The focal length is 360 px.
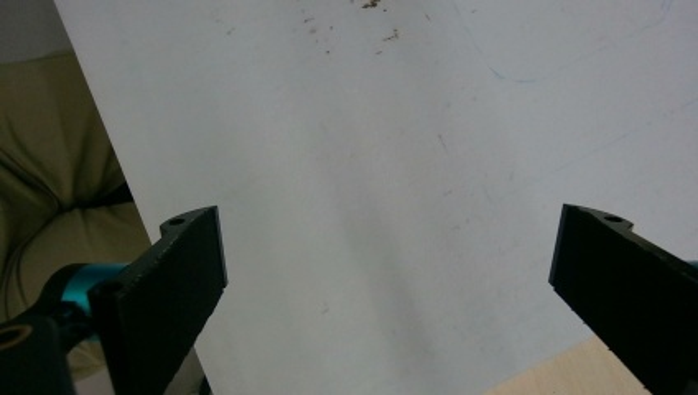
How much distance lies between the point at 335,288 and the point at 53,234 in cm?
34.6

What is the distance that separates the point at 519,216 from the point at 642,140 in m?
0.120

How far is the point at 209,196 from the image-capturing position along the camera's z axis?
279 millimetres

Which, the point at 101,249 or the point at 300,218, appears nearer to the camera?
the point at 300,218

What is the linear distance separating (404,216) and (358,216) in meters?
0.036

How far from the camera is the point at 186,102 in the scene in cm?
28.7

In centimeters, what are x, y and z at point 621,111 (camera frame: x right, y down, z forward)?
(22.2, -7.0, 28.9)

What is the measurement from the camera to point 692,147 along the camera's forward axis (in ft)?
0.936

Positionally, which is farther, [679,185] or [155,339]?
[679,185]

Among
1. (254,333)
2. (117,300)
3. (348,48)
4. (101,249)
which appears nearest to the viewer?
(117,300)

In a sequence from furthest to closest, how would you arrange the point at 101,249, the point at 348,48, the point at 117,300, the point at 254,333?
the point at 101,249
the point at 348,48
the point at 254,333
the point at 117,300

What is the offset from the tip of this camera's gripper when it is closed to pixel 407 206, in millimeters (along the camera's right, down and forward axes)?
(37, 1, 168)

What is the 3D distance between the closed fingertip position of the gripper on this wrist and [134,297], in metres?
0.069

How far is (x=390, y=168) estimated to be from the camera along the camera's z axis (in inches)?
11.16

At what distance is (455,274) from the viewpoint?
0.276m

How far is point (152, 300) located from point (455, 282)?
0.801 ft

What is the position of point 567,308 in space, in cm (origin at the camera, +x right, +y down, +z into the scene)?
(16.8, 8.6, 27.4)

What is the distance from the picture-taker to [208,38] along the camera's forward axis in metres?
0.293

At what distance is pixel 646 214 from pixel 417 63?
21.8 centimetres

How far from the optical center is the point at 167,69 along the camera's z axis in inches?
11.43

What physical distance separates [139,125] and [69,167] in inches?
8.71

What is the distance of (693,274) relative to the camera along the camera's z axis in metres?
0.064

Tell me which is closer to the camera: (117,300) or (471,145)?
(117,300)

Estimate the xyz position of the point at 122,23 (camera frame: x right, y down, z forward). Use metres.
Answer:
(-0.188, -0.144, 0.295)

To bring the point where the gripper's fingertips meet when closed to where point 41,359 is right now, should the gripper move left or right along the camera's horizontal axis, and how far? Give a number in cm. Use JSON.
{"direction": "left", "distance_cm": 5.2}

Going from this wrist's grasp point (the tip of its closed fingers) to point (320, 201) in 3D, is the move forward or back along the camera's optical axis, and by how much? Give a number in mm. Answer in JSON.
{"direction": "forward", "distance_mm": 168}

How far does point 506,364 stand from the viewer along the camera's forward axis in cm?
27.0
